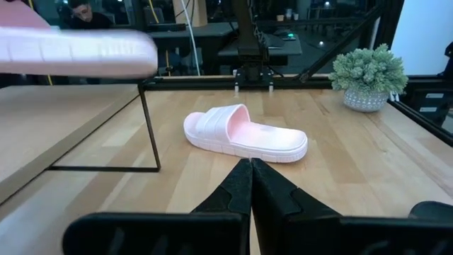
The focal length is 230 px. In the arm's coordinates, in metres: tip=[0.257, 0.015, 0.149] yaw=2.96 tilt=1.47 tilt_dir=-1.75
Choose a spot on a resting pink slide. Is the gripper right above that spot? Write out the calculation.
Resting pink slide: at (244, 134)
Where the gripper would land: below the image
Offset right in the image ≈ 0.015 m
Offset up in the image ≈ 0.282 m
Image right, in the arm's axes = (cos(yaw), sin(yaw)) = (cos(2.96), sin(2.96)) = (-0.984, 0.181)
Image up, in the arm's axes = (-sin(yaw), cos(yaw)) = (-0.181, -0.984)
Move = offset right × image right + offset up × image up = 0.015 × (-0.984, 0.181) + 0.282 × (-0.181, -0.984) = (-0.066, -0.275) m
New position = tip + move = (0.257, 0.015) + (-0.066, -0.275) = (0.191, -0.260) m
Distance to move = √((-0.066)² + (-0.275)²) = 0.283 m
Lined up (within 0.02 m)? 0.283 ≥ 0.02, so no
